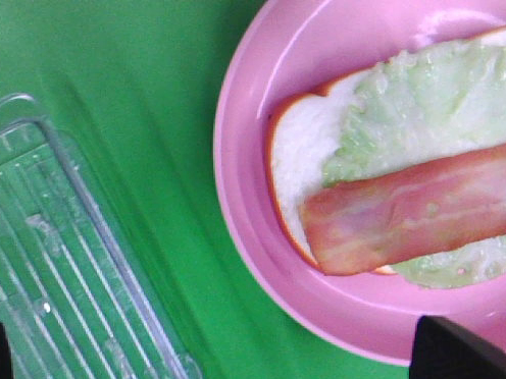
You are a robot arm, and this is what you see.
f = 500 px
The bacon: how far in front of the fingers, along the direction the hand points, in mm? A rough figure will do. Write numbers in words.
Answer:
one hundred twenty-one millimetres
In the wrist view, how should the gripper be shifted to sit in line with the plate at (300, 43), in mm? A rough figure will do. Write numbers in words.
Answer:
forty-six millimetres to the right, then sixty-seven millimetres up
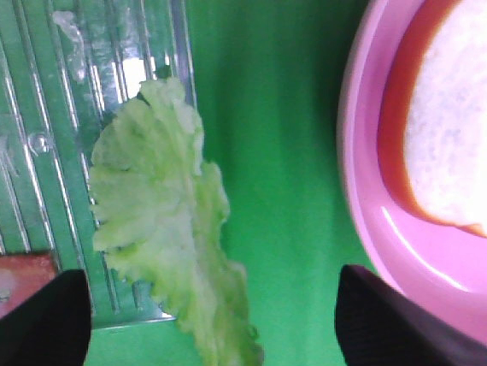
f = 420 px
The plate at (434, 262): how far in front of the fingers, along the direction the hand points, in mm? A rough figure will do. Write numbers in words.
Answer:
sixty millimetres
